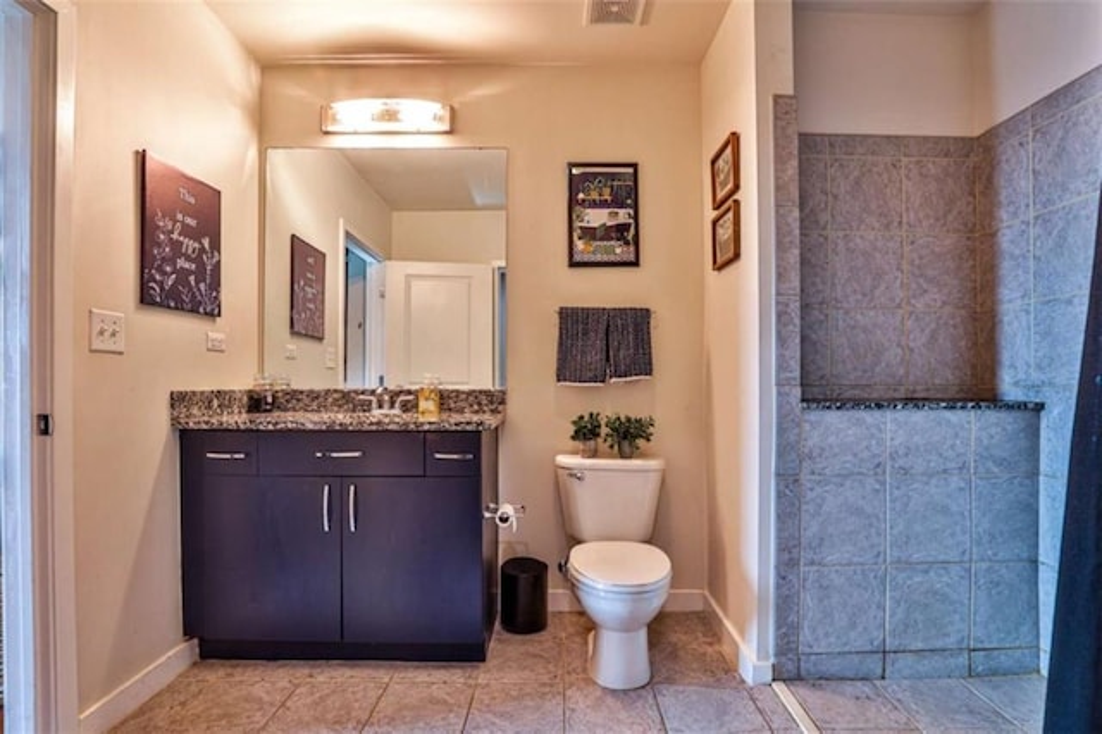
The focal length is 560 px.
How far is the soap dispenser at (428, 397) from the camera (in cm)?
232.8
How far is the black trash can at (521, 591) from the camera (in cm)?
220.7
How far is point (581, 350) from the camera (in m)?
2.402
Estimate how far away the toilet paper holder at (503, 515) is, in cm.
213.9
